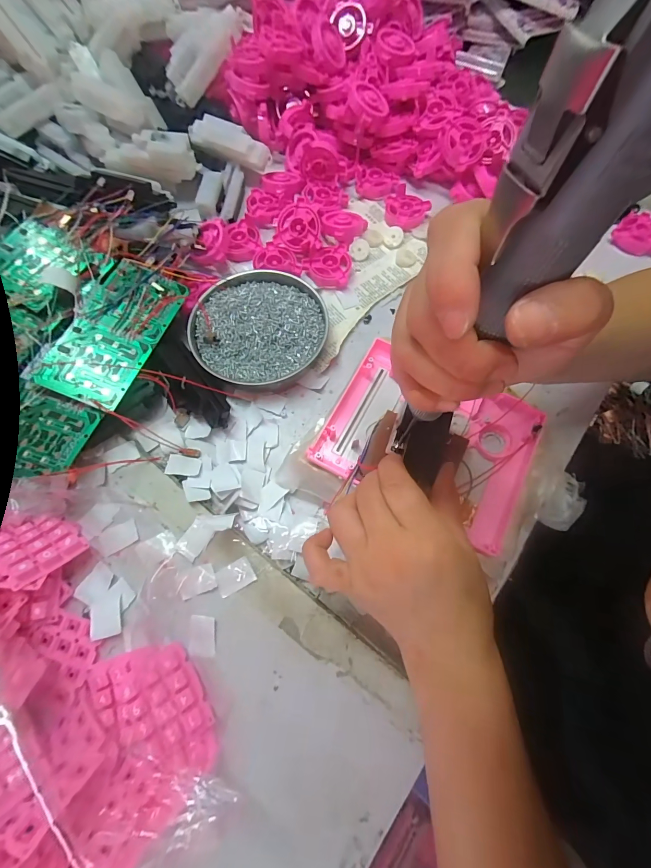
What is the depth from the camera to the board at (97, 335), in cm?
31.8
